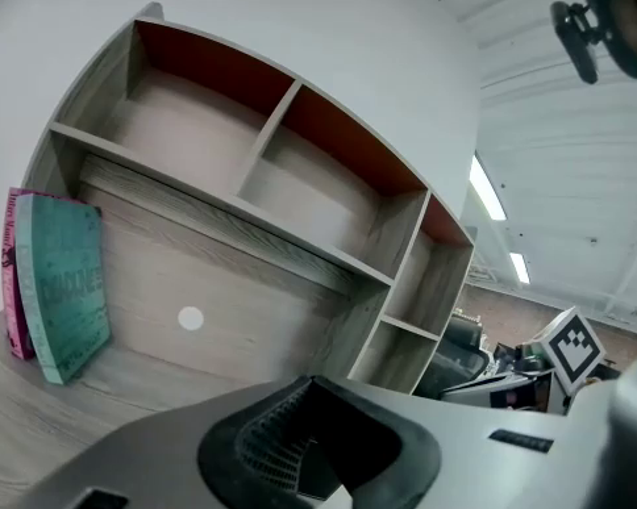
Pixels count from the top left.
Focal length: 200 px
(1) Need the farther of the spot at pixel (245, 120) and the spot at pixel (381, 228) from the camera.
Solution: the spot at pixel (381, 228)
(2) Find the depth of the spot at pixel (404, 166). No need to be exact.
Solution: 35 centimetres
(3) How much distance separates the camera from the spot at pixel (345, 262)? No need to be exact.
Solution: 33 centimetres
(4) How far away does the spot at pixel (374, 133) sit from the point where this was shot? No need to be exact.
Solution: 31 centimetres
